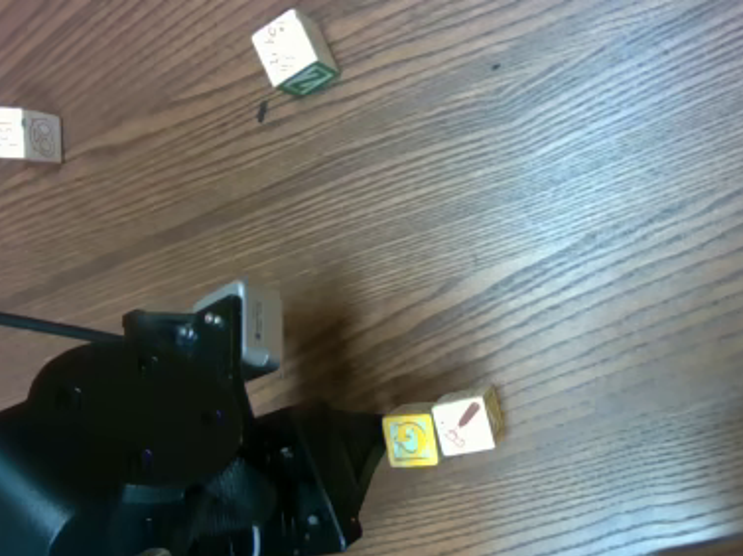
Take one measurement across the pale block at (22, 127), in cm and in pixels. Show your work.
Real span ≈ 3.1 cm
Edges: (20, 157), (24, 108)
Span in the image = √((24 − 20)² + (157 − 108)²) = 49 px
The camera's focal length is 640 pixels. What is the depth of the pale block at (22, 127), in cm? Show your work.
Depth = focal length × real span / span in the image = 640 × 3.1 / 49 = 40.5 cm
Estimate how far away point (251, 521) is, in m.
0.263
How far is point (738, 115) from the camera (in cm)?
31.8
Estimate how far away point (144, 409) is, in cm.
18.7
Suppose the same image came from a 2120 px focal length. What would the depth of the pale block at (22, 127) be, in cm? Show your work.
Depth = focal length × real span / span in the image = 2120 × 3.1 / 49 = 134.1 cm
